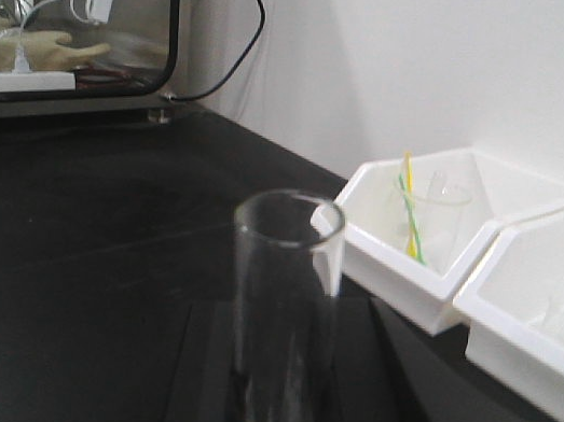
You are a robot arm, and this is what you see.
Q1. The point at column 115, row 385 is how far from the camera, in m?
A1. The distance between the lens and the point at column 115, row 385 is 0.403 meters.

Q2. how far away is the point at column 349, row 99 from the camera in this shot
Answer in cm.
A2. In camera coordinates, the point at column 349, row 99 has a depth of 82.1 centimeters.

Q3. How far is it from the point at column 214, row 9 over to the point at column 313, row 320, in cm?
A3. The segment joining the point at column 214, row 9 and the point at column 313, row 320 has a length of 101.7 centimeters.

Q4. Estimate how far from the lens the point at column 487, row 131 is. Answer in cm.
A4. The camera sees the point at column 487, row 131 at a depth of 65.0 centimeters.

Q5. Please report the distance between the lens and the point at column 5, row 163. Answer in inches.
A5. Relative to the camera, the point at column 5, row 163 sits at a depth of 29.9 inches.

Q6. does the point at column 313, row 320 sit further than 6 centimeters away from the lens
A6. Yes.

